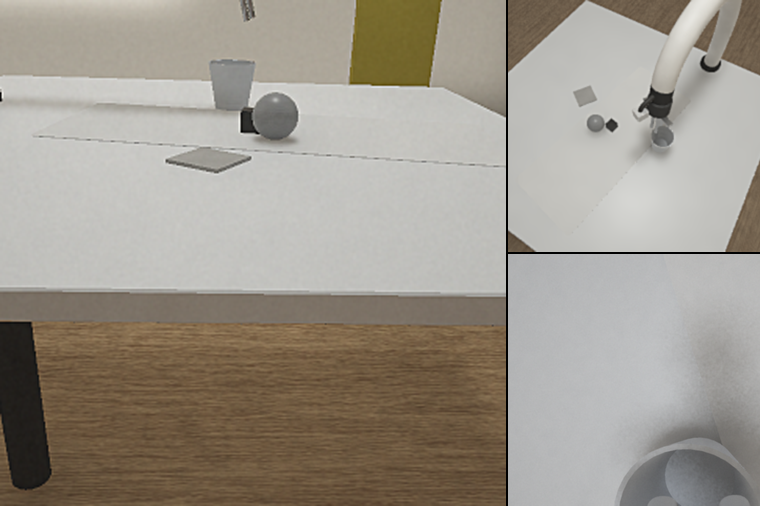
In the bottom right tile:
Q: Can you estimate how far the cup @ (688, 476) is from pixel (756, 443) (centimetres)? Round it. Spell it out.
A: Six centimetres
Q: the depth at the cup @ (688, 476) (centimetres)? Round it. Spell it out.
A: Twenty-six centimetres
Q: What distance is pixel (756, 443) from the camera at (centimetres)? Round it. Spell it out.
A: Twenty-five centimetres
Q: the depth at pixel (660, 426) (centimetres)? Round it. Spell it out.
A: Twenty-seven centimetres
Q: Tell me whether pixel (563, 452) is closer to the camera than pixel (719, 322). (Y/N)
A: N
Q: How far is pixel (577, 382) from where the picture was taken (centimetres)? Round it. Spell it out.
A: Twenty-nine centimetres
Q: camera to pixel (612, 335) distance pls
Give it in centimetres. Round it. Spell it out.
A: Twenty-eight centimetres
